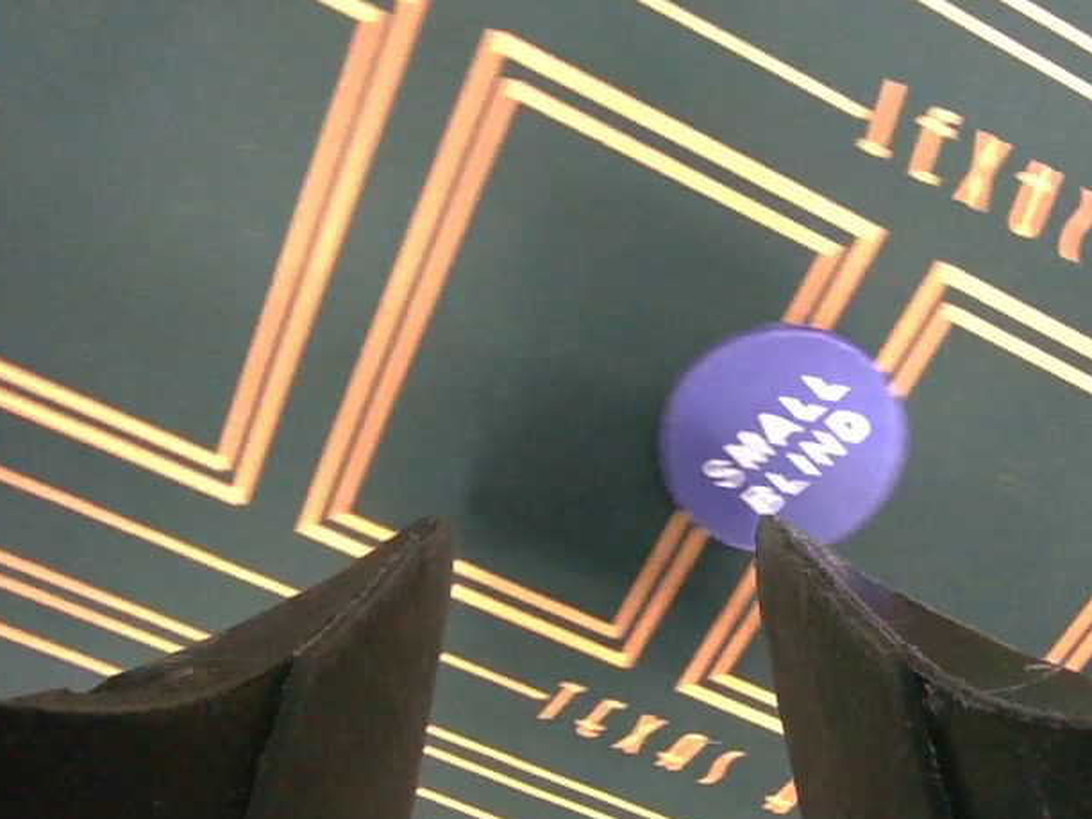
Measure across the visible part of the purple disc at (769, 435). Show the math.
True size ≈ 4.8 cm
Opposite edges: (661, 447), (904, 422)
Size in pixels = √((904 − 661)² + (447 − 422)²) = 244 px
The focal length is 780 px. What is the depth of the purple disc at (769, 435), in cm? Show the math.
Distance from the camera = focal length × true size / size in pixels = 780 × 4.8 / 244 = 15.3 cm
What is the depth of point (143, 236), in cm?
14.7
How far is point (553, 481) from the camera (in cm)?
16.2
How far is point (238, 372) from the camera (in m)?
0.156
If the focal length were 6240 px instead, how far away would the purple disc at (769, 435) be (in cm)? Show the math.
Distance from the camera = focal length × true size / size in pixels = 6240 × 4.8 / 244 = 122.8 cm
